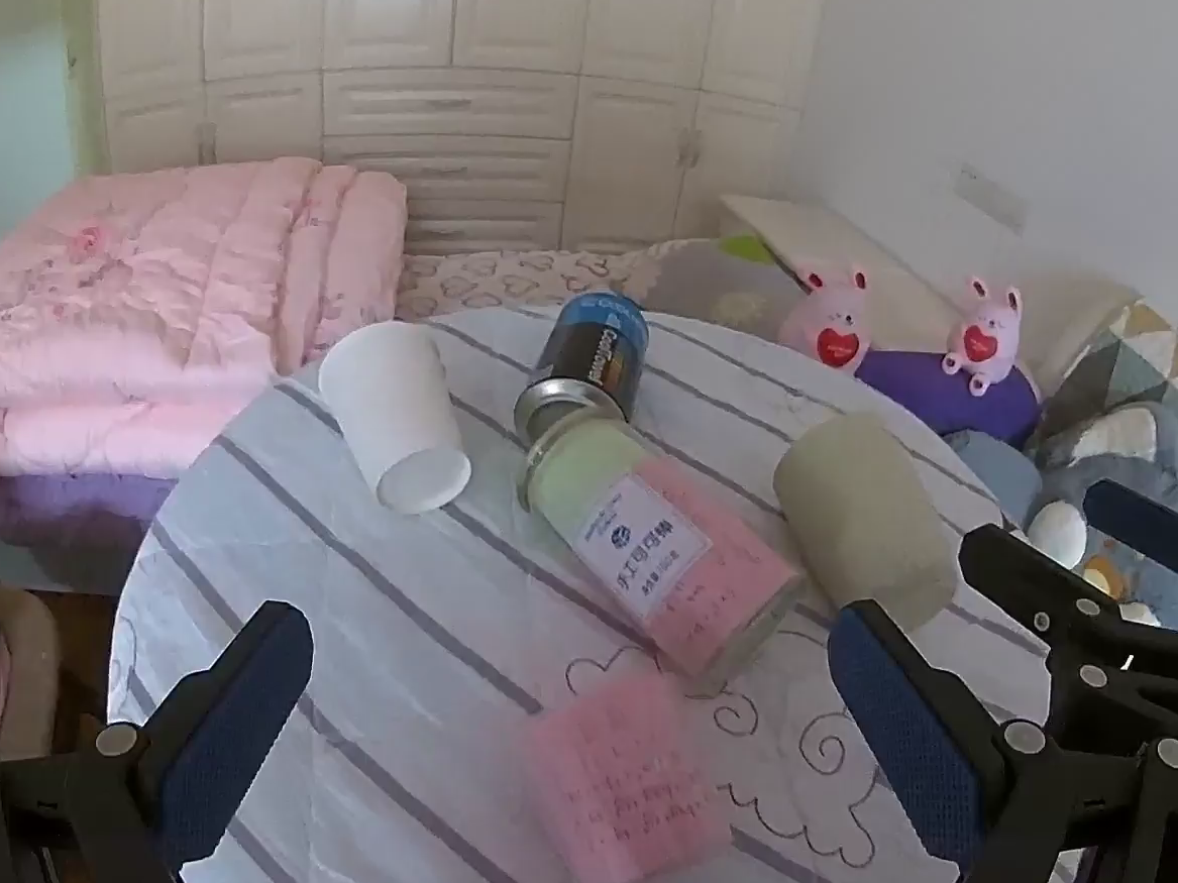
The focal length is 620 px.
Q: To move the white paper cup to the centre of the picture, should it be slid left or right?
A: right
Q: Working right-to-left across the frame, which of the white paper cup and the pink insert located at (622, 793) gets handled last, the pink insert or the white paper cup?
A: the white paper cup
Q: Pulled directly away from the camera, would the pink insert lead the way ahead of the white paper cup?
A: no
Q: Is it true that the pink insert is closer to the camera than the white paper cup?
A: yes
